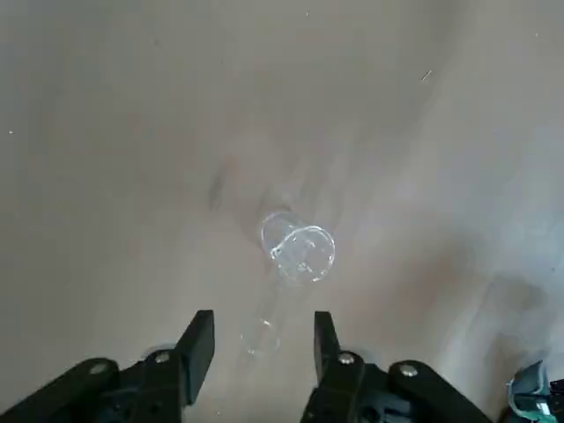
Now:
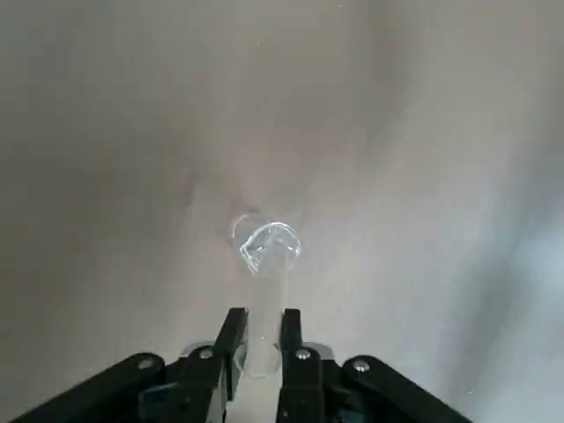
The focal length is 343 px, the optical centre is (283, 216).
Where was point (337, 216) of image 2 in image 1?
[371, 216]
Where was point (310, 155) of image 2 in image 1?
[347, 149]
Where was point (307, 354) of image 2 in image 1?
on the gripper
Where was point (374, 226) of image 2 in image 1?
[410, 228]
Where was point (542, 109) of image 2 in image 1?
out of view
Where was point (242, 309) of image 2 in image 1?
on the gripper
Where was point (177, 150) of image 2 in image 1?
[204, 141]
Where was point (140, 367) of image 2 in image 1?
on the gripper
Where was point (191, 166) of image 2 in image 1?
[218, 158]
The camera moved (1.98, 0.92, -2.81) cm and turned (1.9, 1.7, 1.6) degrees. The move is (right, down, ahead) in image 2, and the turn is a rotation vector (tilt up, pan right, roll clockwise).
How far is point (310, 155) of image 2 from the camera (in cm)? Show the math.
Same point in image 1: (347, 149)
Lens distortion: small
With the camera's turn undone = (347, 149) rotated by (-1.9, -1.7, -1.6) degrees = (334, 159)
Disparity in x = 334 - 310 = 24 px
Pixels from centre = 334 - 283 = 51 px
Depth = (focal length * move right - pixels from centre * move ahead) / disparity = (343 * 1.98 - 51 * (-2.81)) / 24 = (679.14 - (-143.31)) / 24 = 822.45 / 24 = 34.3 cm
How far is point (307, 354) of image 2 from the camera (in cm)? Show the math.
Same point in image 1: it moves with the camera, so can't triangulate
Depth: about 10.7 cm
